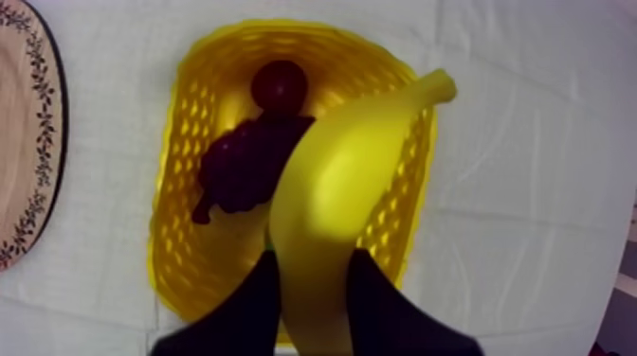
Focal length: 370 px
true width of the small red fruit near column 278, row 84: 4.4 cm
